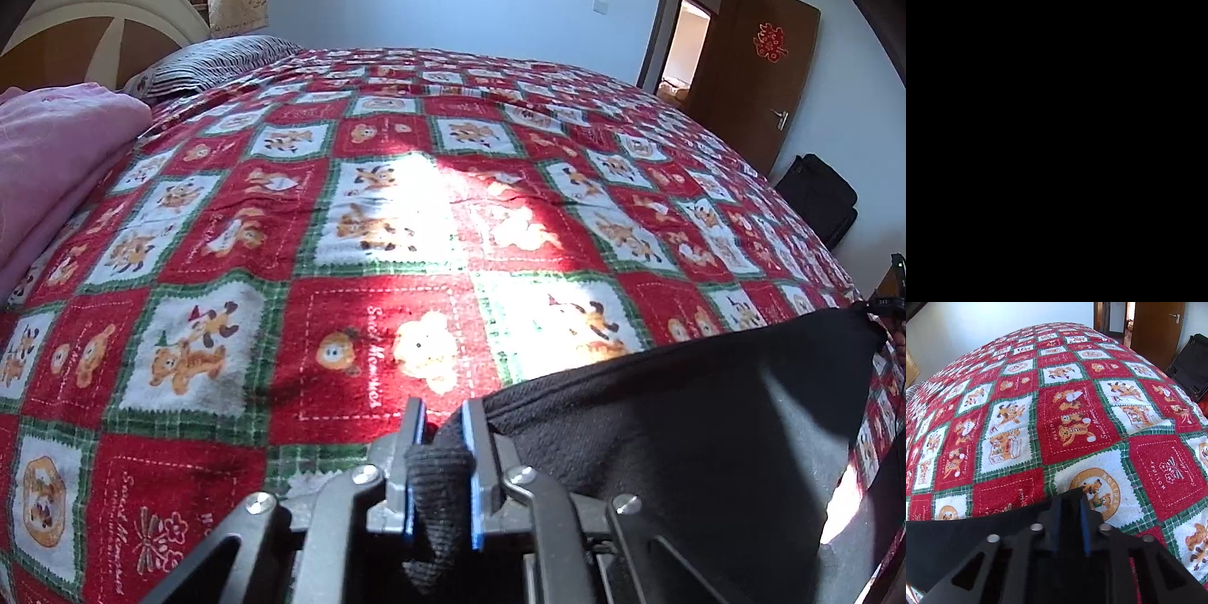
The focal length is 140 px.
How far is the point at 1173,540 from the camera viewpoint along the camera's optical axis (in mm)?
79

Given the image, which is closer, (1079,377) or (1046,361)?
(1079,377)

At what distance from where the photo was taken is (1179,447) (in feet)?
0.445

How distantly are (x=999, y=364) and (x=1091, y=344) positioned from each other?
0.297 metres

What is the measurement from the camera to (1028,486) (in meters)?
0.147

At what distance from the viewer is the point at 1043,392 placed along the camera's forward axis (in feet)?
0.749

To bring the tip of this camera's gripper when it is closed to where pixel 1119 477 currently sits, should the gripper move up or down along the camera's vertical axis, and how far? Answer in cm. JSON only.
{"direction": "up", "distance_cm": 2.1}

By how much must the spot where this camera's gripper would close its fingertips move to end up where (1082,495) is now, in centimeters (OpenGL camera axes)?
(1.2, 0.6, 0.0)

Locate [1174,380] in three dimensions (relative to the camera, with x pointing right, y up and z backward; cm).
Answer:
(130.6, 87.4, -105.9)

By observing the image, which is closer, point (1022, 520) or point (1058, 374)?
point (1022, 520)

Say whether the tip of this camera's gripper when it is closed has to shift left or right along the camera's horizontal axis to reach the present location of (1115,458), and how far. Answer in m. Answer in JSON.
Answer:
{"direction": "right", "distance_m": 0.048}

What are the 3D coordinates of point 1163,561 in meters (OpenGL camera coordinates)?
(0.050, -0.052, -0.038)

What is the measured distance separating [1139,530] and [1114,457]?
0.078m

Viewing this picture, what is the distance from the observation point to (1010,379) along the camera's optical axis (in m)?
0.276

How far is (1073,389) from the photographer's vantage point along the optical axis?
0.221 meters

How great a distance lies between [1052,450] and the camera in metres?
0.166

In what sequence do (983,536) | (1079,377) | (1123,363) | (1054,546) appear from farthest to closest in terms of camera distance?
(1123,363)
(1079,377)
(983,536)
(1054,546)

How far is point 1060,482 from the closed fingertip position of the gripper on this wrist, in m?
0.022

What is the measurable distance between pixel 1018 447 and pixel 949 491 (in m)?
0.124

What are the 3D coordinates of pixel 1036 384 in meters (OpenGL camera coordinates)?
(-0.039, 0.128, -0.246)

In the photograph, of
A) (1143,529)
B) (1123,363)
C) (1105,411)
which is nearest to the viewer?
(1143,529)

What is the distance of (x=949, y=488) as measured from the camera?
161mm

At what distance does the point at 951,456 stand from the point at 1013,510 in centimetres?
15.2

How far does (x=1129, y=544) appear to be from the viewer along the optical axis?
57mm

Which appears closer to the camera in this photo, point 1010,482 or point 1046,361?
point 1010,482

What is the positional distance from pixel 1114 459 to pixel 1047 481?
7.3 centimetres

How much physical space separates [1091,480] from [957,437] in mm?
230
